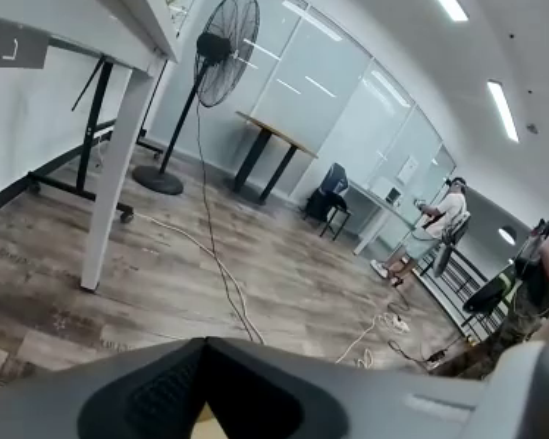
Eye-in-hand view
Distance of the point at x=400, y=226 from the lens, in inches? 196 in
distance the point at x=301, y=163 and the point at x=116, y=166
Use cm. 299 cm
